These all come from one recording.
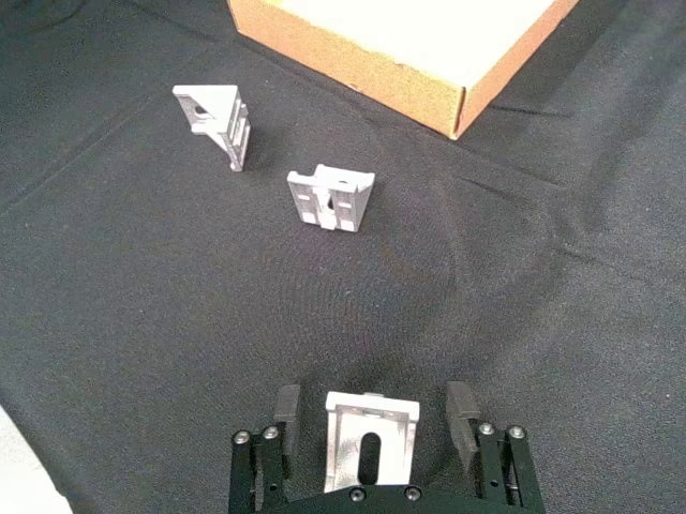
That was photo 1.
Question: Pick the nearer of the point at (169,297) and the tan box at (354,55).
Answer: The point at (169,297), by the look of it.

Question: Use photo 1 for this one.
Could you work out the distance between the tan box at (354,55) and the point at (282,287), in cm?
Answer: ~15.5 cm

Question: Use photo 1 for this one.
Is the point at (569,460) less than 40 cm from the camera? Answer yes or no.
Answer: yes

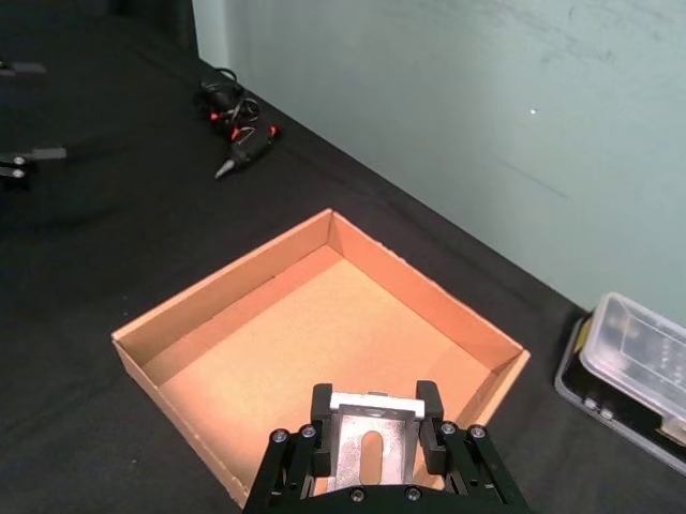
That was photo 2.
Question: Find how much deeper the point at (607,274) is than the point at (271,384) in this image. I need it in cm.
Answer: Looks like 35.3 cm.

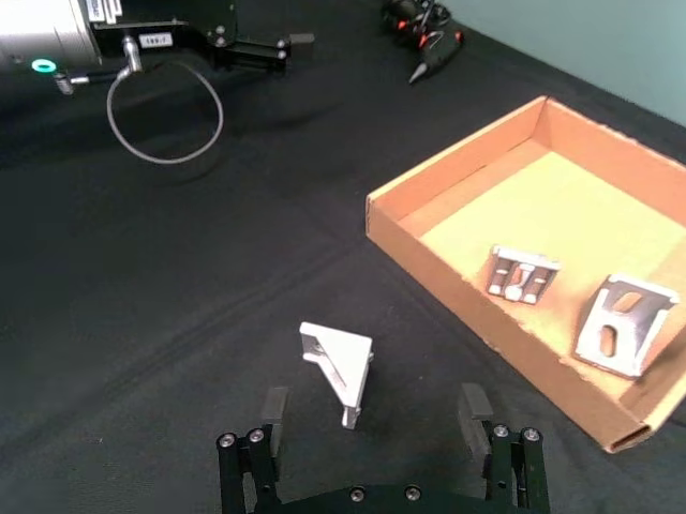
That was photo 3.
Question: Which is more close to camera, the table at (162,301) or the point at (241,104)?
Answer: The table at (162,301), I think.

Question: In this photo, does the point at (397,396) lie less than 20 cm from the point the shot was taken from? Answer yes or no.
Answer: no

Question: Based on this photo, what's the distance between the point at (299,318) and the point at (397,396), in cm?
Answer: 7.8 cm or so.

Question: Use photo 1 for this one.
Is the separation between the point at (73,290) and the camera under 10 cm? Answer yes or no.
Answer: no

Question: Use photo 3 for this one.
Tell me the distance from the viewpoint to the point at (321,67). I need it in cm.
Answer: It's roughly 47.2 cm from the lens.

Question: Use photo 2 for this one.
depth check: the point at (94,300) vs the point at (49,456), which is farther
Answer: The point at (94,300) is farther.

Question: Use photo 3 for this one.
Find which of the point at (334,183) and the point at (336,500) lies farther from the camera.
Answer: The point at (334,183), by depth.

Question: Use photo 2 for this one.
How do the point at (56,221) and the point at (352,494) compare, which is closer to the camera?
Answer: The closer one is the point at (352,494).

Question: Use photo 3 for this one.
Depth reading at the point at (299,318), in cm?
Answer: The camera is 27.4 cm from the point at (299,318).

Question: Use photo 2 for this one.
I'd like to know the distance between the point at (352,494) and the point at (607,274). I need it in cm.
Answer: Approximately 68.1 cm.

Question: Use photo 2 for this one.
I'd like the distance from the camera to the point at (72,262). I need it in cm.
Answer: 33.7 cm from the camera.

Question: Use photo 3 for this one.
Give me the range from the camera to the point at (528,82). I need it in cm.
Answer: Roughly 45.0 cm from the viewpoint.

